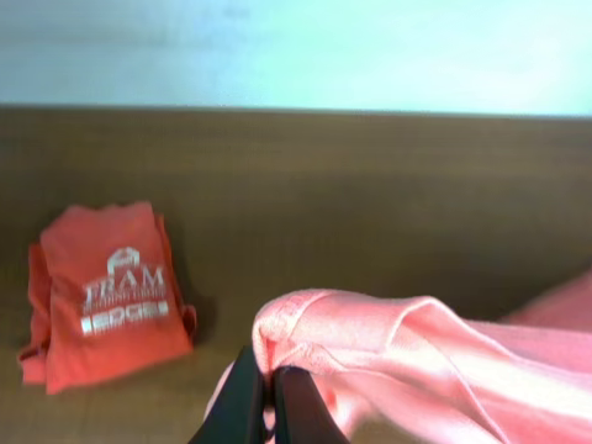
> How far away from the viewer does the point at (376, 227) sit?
Approximately 57.3 cm.
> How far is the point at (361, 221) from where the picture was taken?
Approximately 57.8 cm.
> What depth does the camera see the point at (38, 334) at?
Approximately 42.6 cm.
